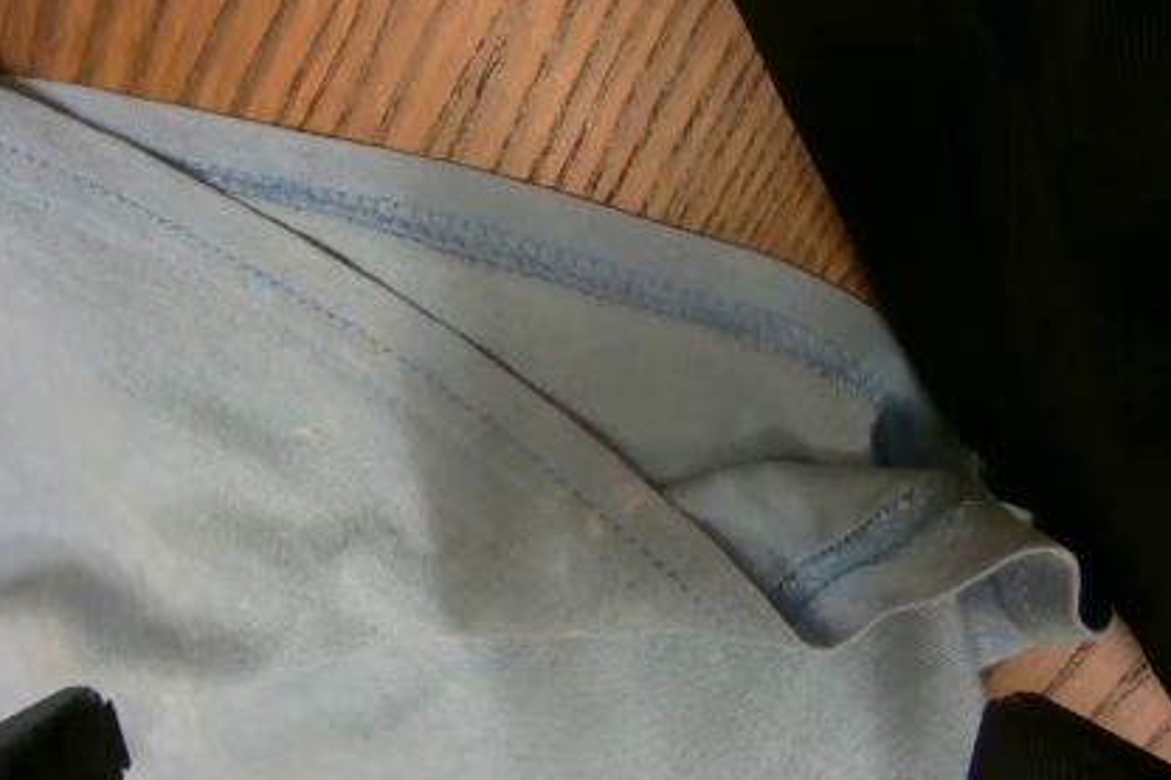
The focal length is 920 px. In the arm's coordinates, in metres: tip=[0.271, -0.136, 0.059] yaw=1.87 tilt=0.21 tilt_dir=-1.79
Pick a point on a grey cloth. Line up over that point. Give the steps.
Grey cloth: pixel (251, 423)
Going straight down, the gripper lands at: (616, 497)
Offset right in the image ≈ -0.069 m
Offset up in the image ≈ 0.006 m
Image right, in the arm's axes = (cos(yaw), sin(yaw)) = (cos(1.87), sin(1.87)) = (-0.295, 0.956)
Image up, in the arm's axes = (-sin(yaw), cos(yaw)) = (-0.956, -0.295)
Move = offset right * image right + offset up * image up = -0.069 * (-0.295, 0.956) + 0.006 * (-0.956, -0.295) = (0.015, -0.068) m
New position = tip + move = (0.271, -0.136) + (0.015, -0.068) = (0.286, -0.204) m
Distance to move = sqrt(0.015^2 + (-0.068)^2) = 0.070 m
Lined up before moving (within 0.02 m)? 0.070 >= 0.02, so no
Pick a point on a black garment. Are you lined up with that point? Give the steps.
Black garment: pixel (1121, 94)
Going straight down, the gripper lands at: (616, 497)
Offset right in the image ≈ 0.067 m
Offset up in the image ≈ 0.064 m
Image right, in the arm's axes = (cos(yaw), sin(yaw)) = (cos(1.87), sin(1.87)) = (-0.295, 0.956)
Image up, in the arm's axes = (-sin(yaw), cos(yaw)) = (-0.956, -0.295)
Move = offset right * image right + offset up * image up = 0.067 * (-0.295, 0.956) + 0.064 * (-0.956, -0.295) = (-0.081, 0.045) m
New position = tip + move = (0.271, -0.136) + (-0.081, 0.045) = (0.190, -0.091) m
Distance to move = sqrt((-0.081)^2 + 0.045^2) = 0.093 m
Lined up (within 0.02 m)? 0.093 >= 0.02, so no
